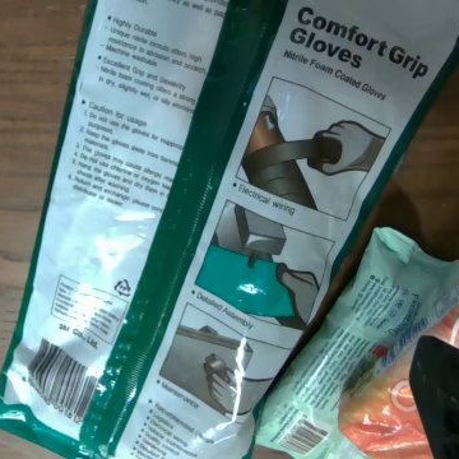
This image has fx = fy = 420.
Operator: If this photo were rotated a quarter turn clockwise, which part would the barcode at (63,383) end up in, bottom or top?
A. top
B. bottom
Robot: A.
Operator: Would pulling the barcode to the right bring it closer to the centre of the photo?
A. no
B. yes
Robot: B.
